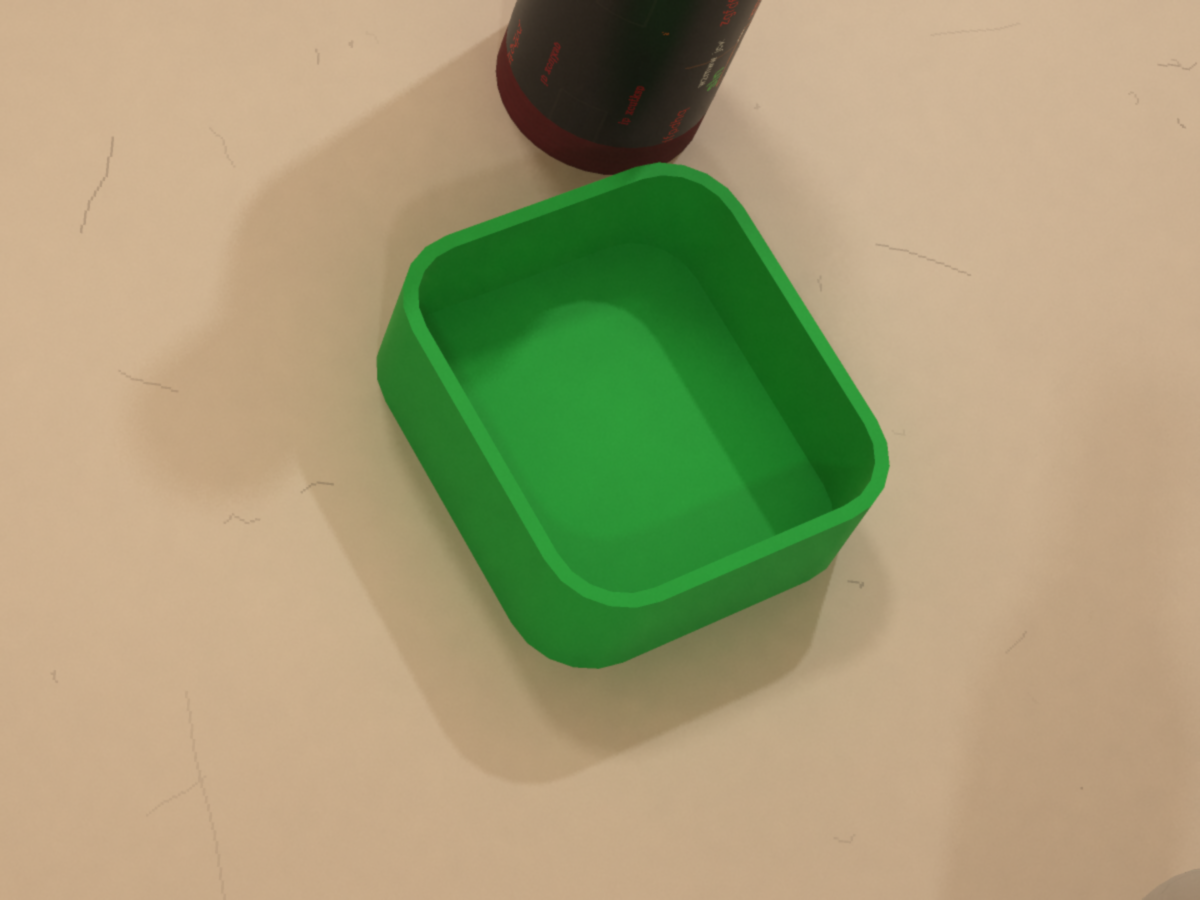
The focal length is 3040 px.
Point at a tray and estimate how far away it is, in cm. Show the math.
Location: (628, 413)
Edge pixels: (517, 210), (743, 608)
Size in the image = sqrt((743 - 517)^2 + (608 - 210)^2) = 458 px
Actual size ≈ 12.5 cm
Distance from the camera = focal length * actual size / size in the image = 3040 * 12.5 / 458 = 83.0 cm
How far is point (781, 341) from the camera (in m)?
0.854
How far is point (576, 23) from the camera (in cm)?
84.5
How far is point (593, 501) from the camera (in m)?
0.841
